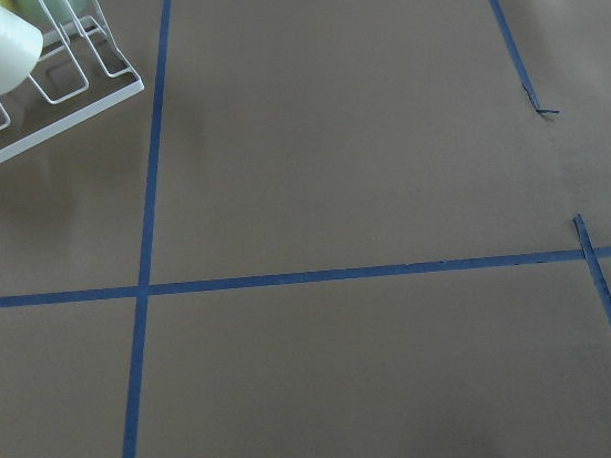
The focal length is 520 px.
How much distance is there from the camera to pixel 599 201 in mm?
489

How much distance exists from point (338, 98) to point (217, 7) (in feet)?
0.661

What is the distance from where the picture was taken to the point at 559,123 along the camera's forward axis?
534mm

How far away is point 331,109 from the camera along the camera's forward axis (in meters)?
0.549

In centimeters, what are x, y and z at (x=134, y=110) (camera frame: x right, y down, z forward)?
(-18.1, -12.6, 55.2)

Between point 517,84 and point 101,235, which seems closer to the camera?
point 101,235

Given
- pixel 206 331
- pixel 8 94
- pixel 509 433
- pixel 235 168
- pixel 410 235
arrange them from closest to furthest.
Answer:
1. pixel 509 433
2. pixel 206 331
3. pixel 410 235
4. pixel 235 168
5. pixel 8 94

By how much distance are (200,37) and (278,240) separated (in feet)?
0.920

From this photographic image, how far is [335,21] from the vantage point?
2.002ft

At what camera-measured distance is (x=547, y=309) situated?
1.443 feet

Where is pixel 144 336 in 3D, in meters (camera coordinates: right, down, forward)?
(-0.135, 0.090, 0.437)

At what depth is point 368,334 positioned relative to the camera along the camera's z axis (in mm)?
433

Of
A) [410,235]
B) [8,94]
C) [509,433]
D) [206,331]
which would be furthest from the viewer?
[8,94]

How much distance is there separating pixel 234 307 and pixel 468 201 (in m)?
0.242

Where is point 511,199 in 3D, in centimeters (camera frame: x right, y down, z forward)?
(19.9, -2.9, 49.3)

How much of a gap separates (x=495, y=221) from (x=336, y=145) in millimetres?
172

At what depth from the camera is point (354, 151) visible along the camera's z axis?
1.714 feet

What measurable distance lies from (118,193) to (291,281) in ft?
0.630

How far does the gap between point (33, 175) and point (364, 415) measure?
0.387 m

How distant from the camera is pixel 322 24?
608 millimetres

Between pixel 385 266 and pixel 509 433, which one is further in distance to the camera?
pixel 385 266

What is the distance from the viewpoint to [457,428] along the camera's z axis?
396 millimetres

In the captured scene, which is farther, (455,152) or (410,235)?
(455,152)
